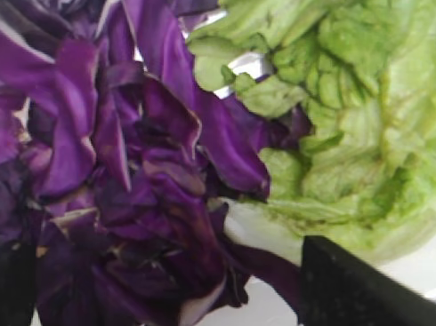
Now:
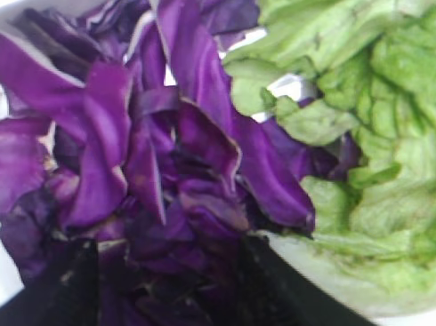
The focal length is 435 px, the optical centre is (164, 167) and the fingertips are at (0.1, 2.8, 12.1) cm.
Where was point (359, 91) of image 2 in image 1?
[308, 66]
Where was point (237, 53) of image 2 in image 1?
[198, 32]
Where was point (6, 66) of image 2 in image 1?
out of view
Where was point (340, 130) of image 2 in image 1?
[291, 102]
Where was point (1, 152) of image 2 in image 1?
out of view
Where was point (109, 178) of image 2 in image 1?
[79, 148]
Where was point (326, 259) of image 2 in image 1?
[280, 223]
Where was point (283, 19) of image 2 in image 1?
[241, 1]
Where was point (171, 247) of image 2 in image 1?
[138, 213]
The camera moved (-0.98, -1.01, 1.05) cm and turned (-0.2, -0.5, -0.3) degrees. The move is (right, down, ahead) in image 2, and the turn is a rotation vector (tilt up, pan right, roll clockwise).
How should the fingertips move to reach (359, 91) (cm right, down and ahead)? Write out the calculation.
Same point in image 1: (308, 66)
Lens distortion: small
With the camera's turn undone = (308, 66) rotated by (0.2, 0.5, 0.3) degrees = (313, 65)
Parallax in x = 313 - 359 = -46 px
Pixels from centre = 313 - 164 = 149 px
Depth = (focal length * move right - pixels from centre * move ahead) / parallax = (435 * (-0.98) - 149 * 1.05) / (-46) = (-426.3 - 156.45) / (-46) = -582.75 / (-46) = 12.7 cm
Right of the camera = (x - centre x) * depth / focal length = (359 - 164) * 12.7 / 435 = 5.7 cm
Down from the camera = (y - centre y) * depth / focal length = (91 - 167) * 12.7 / 435 = -2.2 cm
Offset = (right, down, depth) - fingertips = (5.7, -2.2, 12.7) - (0.1, 2.8, 12.1) = (5.6, -5.0, 0.6) cm
Between the fingers? no
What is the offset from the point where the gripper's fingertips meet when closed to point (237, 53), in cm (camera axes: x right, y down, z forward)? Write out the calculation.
Same point in image 1: (198, 32)
Lens distortion: small
With the camera's turn undone = (198, 32) rotated by (0.2, 0.5, 0.3) degrees = (203, 30)
Parallax in x = 203 - 237 = -34 px
Pixels from centre = 203 - 164 = 39 px
Depth = (focal length * move right - pixels from centre * move ahead) / parallax = (435 * (-0.98) - 39 * 1.05) / (-34) = (-426.3 - 40.95) / (-34) = -467.25 / (-34) = 13.7 cm
Right of the camera = (x - centre x) * depth / focal length = (237 - 164) * 13.7 / 435 = 2.3 cm
Down from the camera = (y - centre y) * depth / focal length = (53 - 167) * 13.7 / 435 = -3.6 cm
Offset = (right, down, depth) - fingertips = (2.3, -3.6, 13.7) - (0.1, 2.8, 12.1) = (2.2, -6.4, 1.6) cm
Between the fingers? no
